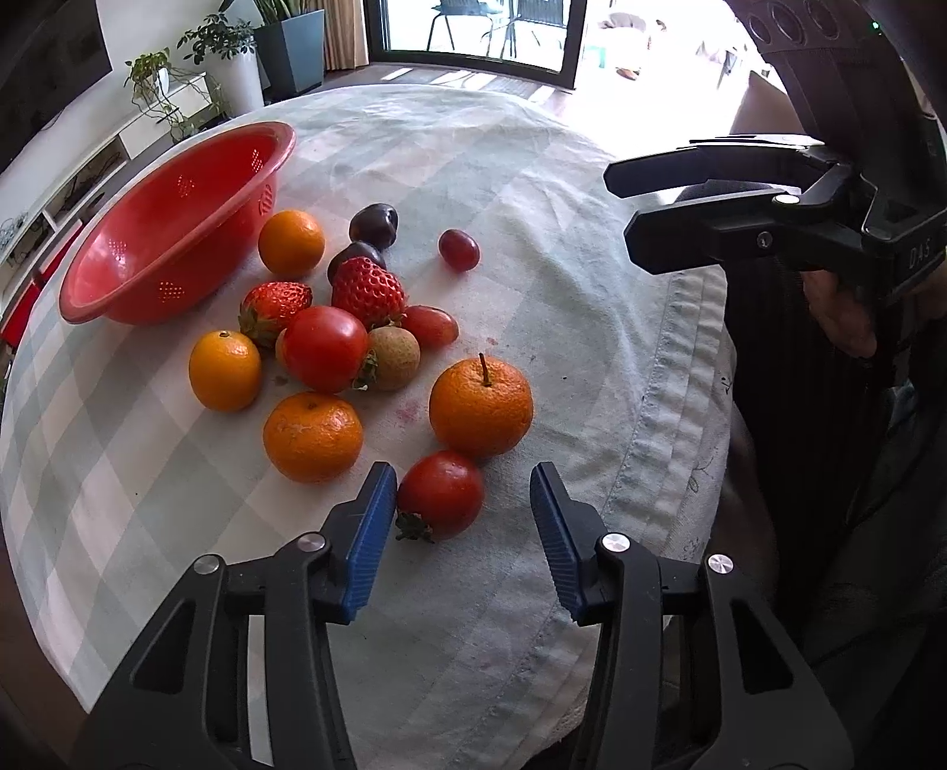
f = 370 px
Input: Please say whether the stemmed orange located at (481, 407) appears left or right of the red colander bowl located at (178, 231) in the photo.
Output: right
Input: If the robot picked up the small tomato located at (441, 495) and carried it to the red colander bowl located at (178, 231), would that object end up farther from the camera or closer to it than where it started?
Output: farther
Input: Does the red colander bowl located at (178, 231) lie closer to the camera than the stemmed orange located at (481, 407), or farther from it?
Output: farther
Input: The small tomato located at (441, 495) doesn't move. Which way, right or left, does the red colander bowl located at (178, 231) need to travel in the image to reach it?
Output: right
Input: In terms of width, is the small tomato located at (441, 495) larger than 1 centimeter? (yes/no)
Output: Yes
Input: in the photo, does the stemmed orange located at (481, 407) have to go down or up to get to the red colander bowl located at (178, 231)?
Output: up
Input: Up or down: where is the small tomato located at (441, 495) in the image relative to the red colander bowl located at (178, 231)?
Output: down
